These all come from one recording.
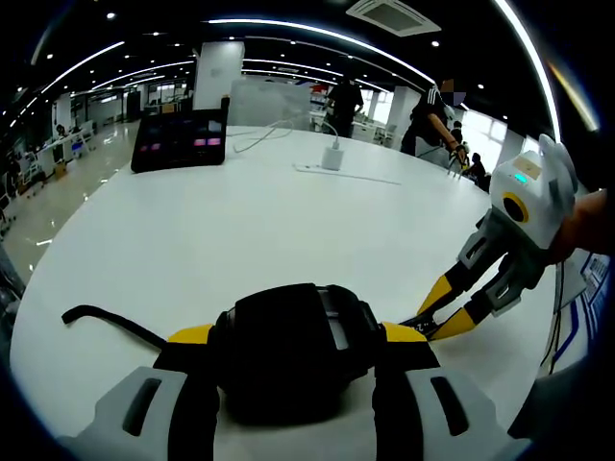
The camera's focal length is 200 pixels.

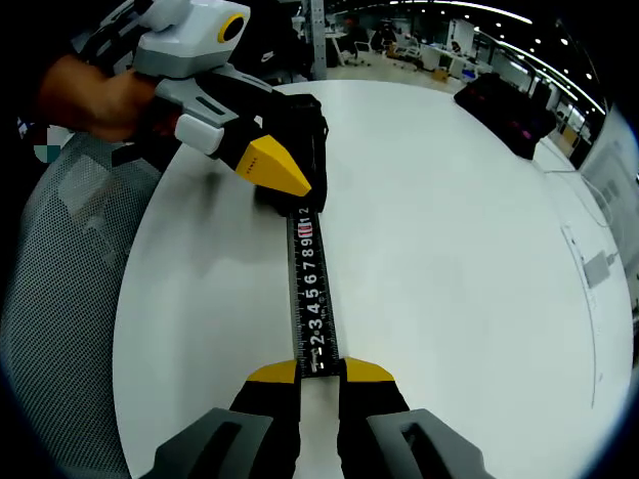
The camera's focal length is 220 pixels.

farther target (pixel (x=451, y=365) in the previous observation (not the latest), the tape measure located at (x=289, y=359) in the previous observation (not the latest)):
pixel (x=451, y=365) in the previous observation (not the latest)
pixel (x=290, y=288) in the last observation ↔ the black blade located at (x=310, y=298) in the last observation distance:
2.9 cm
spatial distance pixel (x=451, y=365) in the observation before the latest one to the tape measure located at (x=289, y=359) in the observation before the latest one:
19.3 cm
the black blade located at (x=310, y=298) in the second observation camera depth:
12.2 cm
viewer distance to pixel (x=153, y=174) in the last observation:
24.9 cm
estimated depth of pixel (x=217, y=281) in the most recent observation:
16.0 cm
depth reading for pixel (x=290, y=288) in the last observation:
14.6 cm
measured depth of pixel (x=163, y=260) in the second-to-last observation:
17.8 cm
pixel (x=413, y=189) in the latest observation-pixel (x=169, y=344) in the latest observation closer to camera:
pixel (x=169, y=344) in the latest observation
